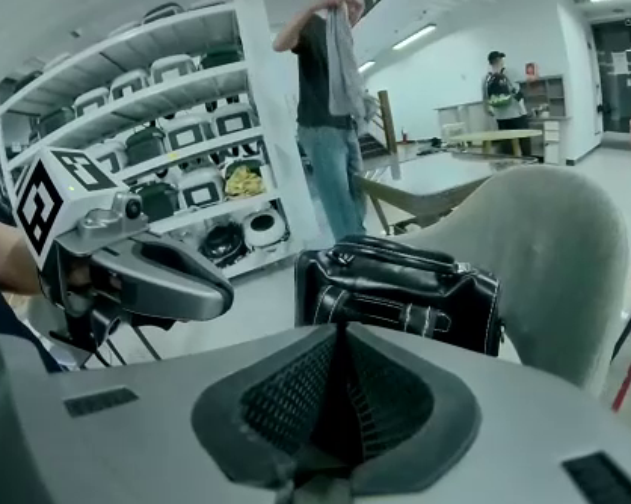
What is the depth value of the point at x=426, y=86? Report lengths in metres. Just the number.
3.702

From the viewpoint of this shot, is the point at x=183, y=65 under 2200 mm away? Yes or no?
yes

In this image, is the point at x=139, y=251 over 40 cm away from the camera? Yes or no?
no

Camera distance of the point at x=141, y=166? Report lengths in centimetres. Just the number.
118.6

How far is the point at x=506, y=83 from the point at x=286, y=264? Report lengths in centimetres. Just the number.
357.4

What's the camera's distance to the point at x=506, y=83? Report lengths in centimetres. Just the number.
188.7

